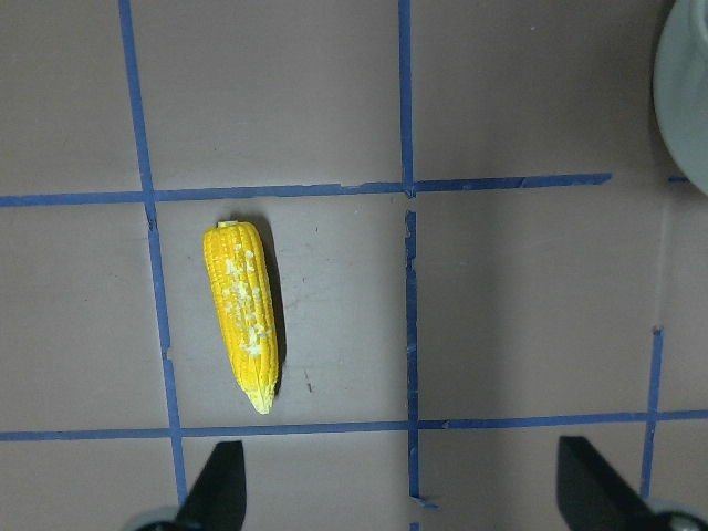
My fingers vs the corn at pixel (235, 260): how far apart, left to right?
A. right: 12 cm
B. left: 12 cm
B
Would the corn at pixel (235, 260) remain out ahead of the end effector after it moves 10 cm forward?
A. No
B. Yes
B
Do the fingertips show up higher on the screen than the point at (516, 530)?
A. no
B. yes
B
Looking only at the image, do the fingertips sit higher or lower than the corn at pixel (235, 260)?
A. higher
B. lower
B
